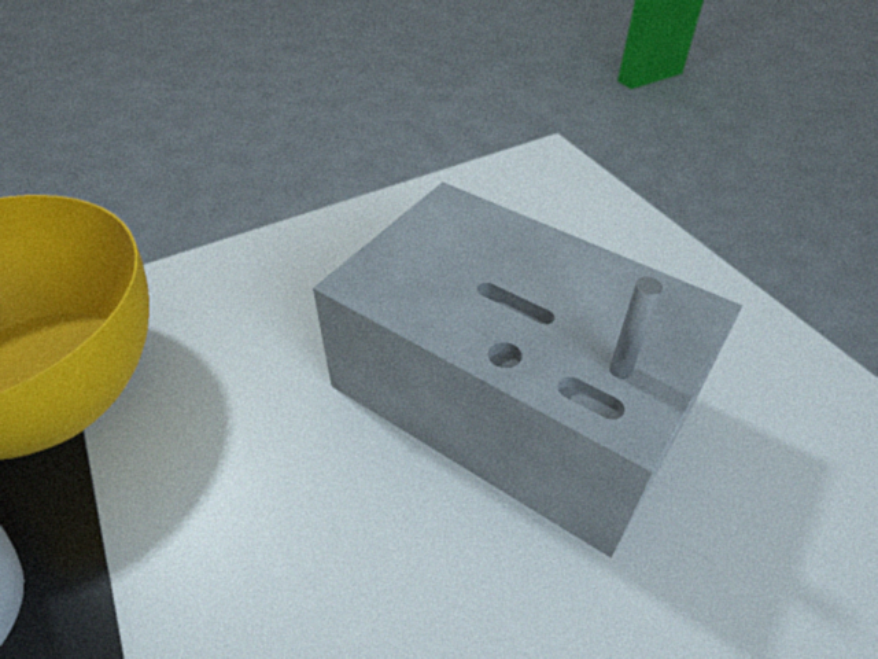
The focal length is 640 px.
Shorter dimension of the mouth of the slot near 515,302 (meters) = 0.010 m
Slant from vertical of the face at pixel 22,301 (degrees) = 35°
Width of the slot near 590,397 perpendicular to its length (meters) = 0.012 m
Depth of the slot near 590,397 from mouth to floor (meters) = 0.007 m
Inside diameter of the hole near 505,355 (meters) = 0.015 m
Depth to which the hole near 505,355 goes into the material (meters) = 0.008 m
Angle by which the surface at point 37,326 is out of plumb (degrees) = 90°
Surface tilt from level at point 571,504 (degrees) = 90°
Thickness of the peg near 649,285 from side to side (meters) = 0.010 m
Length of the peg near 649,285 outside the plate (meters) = 0.051 m
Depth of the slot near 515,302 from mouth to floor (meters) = 0.009 m
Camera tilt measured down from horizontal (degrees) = 47°
